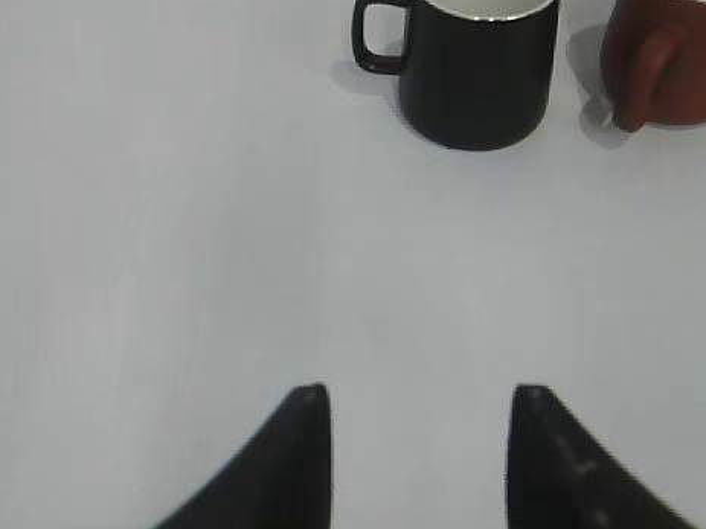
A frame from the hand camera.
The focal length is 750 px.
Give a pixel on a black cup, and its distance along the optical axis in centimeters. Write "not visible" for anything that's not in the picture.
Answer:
(470, 38), 37.8 cm
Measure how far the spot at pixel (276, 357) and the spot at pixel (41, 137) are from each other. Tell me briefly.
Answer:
Between the spot at pixel (276, 357) and the spot at pixel (41, 137), the distance is 20.7 cm.
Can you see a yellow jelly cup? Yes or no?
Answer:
No
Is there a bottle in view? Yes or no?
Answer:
No
